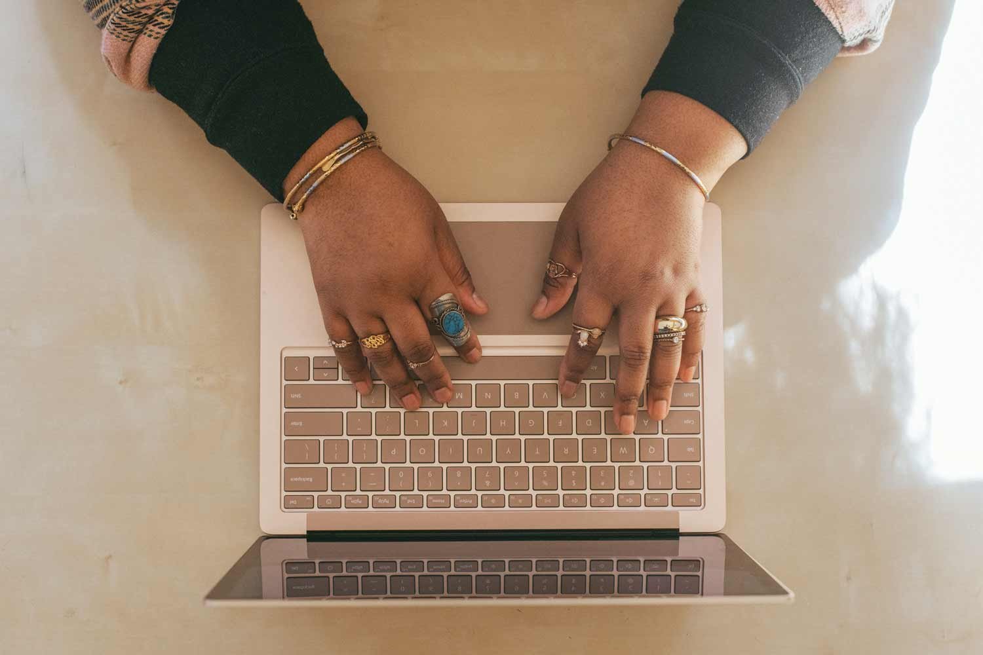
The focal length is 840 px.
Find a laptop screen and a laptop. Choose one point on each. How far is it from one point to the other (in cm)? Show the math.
Laptop screen: pixel (497, 570), depth ≈ 48.6 cm
Laptop: pixel (485, 454), depth ≈ 53.6 cm
Offset in the image plane ≈ 6.0 cm
Depth offset = 53.6 − 48.6 = 5.0 cm
Straight-line distance = √(offset in the image plane² + depth offset²) = √(6.0² + 5.0²) = 7.8 cm
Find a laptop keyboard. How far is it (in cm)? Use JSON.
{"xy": [485, 442], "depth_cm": 53.6}
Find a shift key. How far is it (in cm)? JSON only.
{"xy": [318, 395], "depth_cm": 53.9}
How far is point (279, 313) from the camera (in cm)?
54.4
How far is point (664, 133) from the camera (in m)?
0.52
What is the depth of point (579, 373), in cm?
52.9
